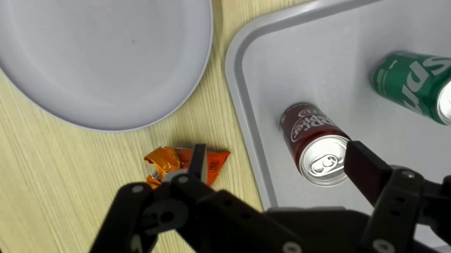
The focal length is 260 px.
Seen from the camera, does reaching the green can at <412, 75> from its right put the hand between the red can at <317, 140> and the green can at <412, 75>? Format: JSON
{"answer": "no"}
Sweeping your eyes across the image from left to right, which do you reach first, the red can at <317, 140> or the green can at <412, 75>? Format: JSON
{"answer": "the red can"}
